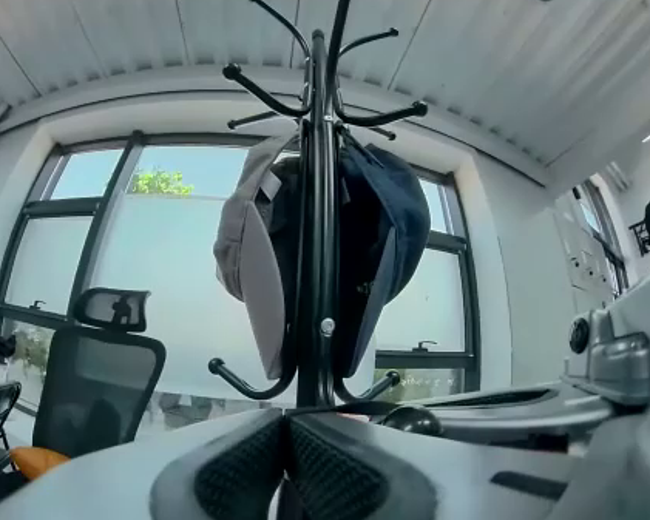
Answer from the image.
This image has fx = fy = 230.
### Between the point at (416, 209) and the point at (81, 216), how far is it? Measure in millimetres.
It's about 1952 mm.

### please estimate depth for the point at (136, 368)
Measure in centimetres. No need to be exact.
Maybe 53 cm.

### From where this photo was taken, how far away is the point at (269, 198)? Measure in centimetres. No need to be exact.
Around 25 cm.

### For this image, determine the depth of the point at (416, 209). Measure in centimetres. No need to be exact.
About 22 cm from the camera.

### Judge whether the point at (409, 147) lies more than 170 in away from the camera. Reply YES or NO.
NO

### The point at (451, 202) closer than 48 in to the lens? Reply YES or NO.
NO

